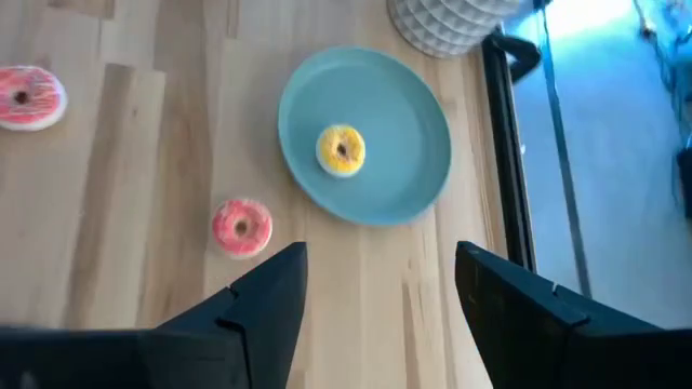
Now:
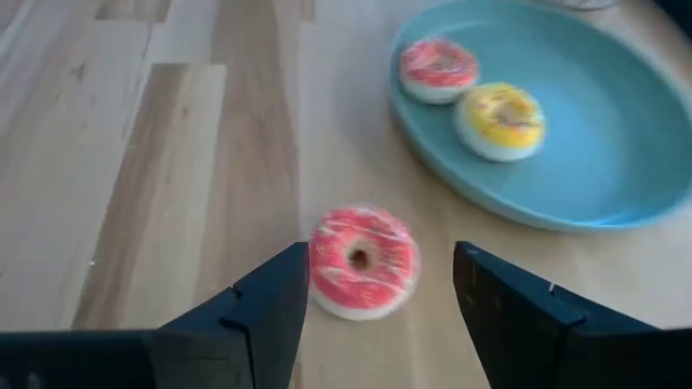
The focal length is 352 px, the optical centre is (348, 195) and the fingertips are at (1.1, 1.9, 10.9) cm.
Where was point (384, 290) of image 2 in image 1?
[251, 245]
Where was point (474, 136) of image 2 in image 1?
[322, 161]
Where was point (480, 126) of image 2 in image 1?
[326, 156]
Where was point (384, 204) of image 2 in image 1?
[259, 198]
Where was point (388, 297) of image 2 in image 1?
[253, 249]
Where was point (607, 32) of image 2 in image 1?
[429, 90]
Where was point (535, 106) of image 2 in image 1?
[362, 146]
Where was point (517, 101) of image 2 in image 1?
[352, 140]
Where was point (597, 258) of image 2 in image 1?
[373, 240]
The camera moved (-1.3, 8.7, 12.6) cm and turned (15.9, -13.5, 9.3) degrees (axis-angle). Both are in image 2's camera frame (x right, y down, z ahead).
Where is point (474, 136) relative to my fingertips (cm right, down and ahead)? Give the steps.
Match in image 1: (322, 161)
Lens distortion: small
With the camera's turn undone = (322, 161) rotated by (-15.9, 13.5, -9.3) degrees = (409, 258)
Shift in y = 258 − 136 = 122 px
Pixels from centre = 258 − 195 = 63 px
Depth = (focal length × move down − pixels from centre × move ahead) / shift = (352 × 8.7 − 63 × 12.6) / 122 = (3062.4 − 793.8) / 122 = 2268.6 / 122 = 18.6 cm
Right of the camera = (x − centre x) × depth / focal length = (474 − 348) × 18.6 / 352 = 6.7 cm
Down from the camera = (y − centre y) × depth / focal length = (136 − 195) × 18.6 / 352 = -3.1 cm
Offset = (right, down, depth) − fingertips = (6.7, -3.1, 18.6) − (1.1, 1.9, 10.9) = (5.6, -5.0, 7.7) cm
Between the fingers? no
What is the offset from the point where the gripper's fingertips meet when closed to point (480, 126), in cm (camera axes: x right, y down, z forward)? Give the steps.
Match in image 1: (326, 156)
Lens distortion: small
With the camera's turn undone = (326, 156) rotated by (-15.9, 13.5, -9.3) degrees = (412, 252)
Shift in y = 252 − 126 = 126 px
Pixels from centre = 252 − 195 = 57 px
Depth = (focal length × move down − pixels from centre × move ahead) / shift = (352 × 8.7 − 57 × 12.6) / 126 = (3062.4 − 718.2) / 126 = 2344.2 / 126 = 18.6 cm
Right of the camera = (x − centre x) × depth / focal length = (480 − 348) × 18.6 / 352 = 7.0 cm
Down from the camera = (y − centre y) × depth / focal length = (126 − 195) × 18.6 / 352 = -3.6 cm
Offset = (right, down, depth) − fingertips = (7.0, -3.6, 18.6) − (1.1, 1.9, 10.9) = (5.9, -5.5, 7.7) cm
Between the fingers? no
